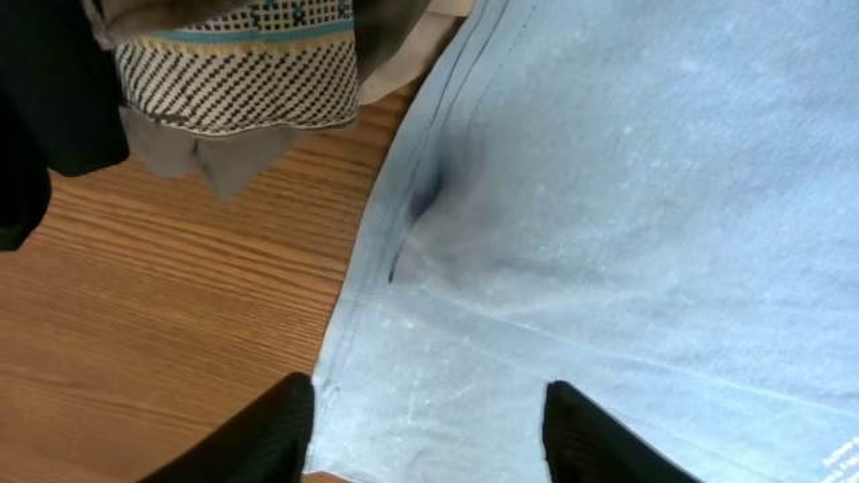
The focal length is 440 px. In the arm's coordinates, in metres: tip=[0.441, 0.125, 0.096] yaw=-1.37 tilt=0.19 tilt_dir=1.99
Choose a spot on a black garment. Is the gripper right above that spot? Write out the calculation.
Black garment: pixel (63, 136)
Spot straight below the gripper: (473, 210)
Gap right in the image ≈ -0.083 m
Gap up in the image ≈ 0.050 m
Image right, in the arm's axes = (cos(yaw), sin(yaw)) = (cos(-1.37), sin(-1.37)) = (0.199, -0.980)
Image up, in the arm's axes = (-sin(yaw), cos(yaw)) = (0.980, 0.199)
Move = gap right × image right + gap up × image up = -0.083 × (0.199, -0.980) + 0.050 × (0.980, 0.199) = (0.032, 0.091) m
Target = tip + move = (0.441, 0.125) + (0.032, 0.091) = (0.473, 0.216) m
Length of the move = √(0.032² + 0.091²) = 0.096 m
Lined up (within 0.02 m)? 0.096 ≥ 0.02, so no
